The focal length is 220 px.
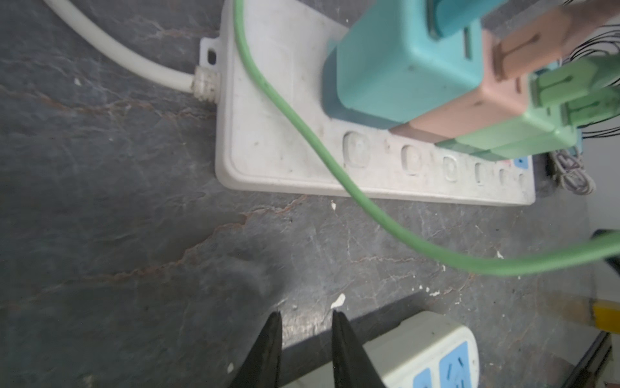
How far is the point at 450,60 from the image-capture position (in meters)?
0.07

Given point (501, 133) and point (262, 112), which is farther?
point (501, 133)

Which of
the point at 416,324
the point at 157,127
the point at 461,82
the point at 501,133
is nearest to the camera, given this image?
the point at 461,82

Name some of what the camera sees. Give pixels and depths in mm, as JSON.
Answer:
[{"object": "small power strip", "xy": [419, 349], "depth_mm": 125}, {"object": "table", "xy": [134, 235], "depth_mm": 86}, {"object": "long power strip", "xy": [266, 104], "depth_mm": 87}]

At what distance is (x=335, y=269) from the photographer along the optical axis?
0.432 ft

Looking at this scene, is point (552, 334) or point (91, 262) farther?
point (552, 334)

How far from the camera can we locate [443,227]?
0.19m

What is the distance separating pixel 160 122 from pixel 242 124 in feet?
0.13

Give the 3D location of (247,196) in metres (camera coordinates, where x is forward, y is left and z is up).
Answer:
(0.109, 0.030, 0.000)

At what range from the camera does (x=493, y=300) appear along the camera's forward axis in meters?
0.23

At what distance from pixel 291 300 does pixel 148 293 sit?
65 mm

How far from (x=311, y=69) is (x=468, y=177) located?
137mm

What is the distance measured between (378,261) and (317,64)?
119 millimetres

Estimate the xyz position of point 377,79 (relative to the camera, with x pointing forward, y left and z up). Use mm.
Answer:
(73, -24, 37)

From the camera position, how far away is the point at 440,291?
181 millimetres

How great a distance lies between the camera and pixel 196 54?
10.3cm

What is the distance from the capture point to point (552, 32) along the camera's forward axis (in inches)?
2.75

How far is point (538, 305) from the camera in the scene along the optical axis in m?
0.28
